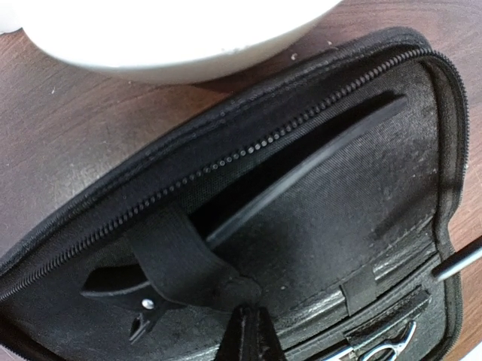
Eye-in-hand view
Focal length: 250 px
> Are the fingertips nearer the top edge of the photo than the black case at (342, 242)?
no
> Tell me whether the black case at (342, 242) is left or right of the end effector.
right
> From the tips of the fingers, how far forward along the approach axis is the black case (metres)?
0.018
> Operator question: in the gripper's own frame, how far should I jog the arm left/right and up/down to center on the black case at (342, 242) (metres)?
0.038 right, then 0.025 up
